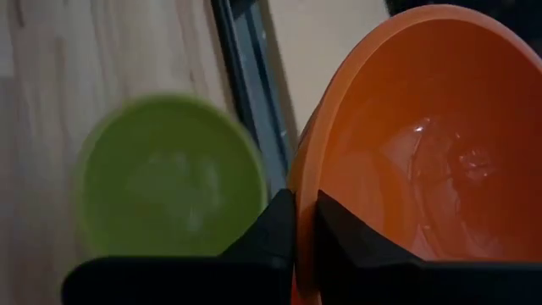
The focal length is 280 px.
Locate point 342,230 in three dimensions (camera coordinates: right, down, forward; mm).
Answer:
(18, 20, 72)

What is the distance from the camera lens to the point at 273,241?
65mm

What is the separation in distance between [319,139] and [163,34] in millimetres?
358

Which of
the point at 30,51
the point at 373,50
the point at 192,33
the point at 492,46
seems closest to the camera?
the point at 373,50

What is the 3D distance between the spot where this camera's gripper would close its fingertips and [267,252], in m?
0.051

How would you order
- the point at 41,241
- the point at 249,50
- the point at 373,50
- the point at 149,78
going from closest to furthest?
1. the point at 373,50
2. the point at 41,241
3. the point at 149,78
4. the point at 249,50

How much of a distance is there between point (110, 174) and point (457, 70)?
0.288 m

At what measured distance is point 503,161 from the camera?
0.183 metres

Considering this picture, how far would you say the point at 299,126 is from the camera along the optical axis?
1.575 ft

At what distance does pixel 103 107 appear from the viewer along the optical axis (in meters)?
0.297

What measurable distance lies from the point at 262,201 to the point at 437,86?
0.203 m

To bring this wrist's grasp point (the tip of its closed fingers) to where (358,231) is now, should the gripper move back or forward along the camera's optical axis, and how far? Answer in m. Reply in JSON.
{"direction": "back", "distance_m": 0.039}

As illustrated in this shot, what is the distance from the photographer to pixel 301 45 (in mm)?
559

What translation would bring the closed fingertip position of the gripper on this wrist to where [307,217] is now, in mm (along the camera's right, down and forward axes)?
(1, 3, -17)

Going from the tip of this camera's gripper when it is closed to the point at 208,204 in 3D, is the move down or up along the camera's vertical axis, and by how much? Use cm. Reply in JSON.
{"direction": "down", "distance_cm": 4.0}

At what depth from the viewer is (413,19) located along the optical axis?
13.2 centimetres

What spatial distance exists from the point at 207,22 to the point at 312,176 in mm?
424

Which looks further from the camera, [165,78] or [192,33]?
[192,33]

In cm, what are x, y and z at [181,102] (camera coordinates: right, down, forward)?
(-9.2, -5.2, 27.9)

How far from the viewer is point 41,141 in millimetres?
251

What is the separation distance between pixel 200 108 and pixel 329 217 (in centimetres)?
24.0

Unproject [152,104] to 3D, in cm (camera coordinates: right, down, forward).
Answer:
(-11.3, -4.6, 25.8)

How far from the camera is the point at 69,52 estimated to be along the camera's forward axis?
0.942ft

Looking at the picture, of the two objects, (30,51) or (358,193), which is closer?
(358,193)

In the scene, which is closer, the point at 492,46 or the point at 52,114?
the point at 492,46

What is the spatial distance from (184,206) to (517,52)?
0.305m

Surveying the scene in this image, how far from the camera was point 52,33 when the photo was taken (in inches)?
11.04
